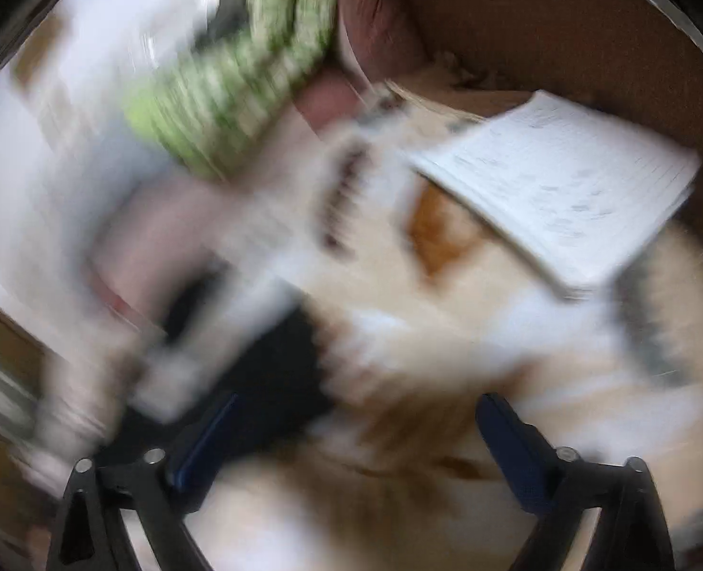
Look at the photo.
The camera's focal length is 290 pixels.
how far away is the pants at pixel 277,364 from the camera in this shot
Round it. about 8 in
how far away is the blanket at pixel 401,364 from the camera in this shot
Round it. about 6 in
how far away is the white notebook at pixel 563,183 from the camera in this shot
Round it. about 5 in
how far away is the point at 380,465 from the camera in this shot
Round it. about 5 in
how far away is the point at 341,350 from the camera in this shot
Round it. about 7 in
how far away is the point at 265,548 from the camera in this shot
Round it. about 4 in
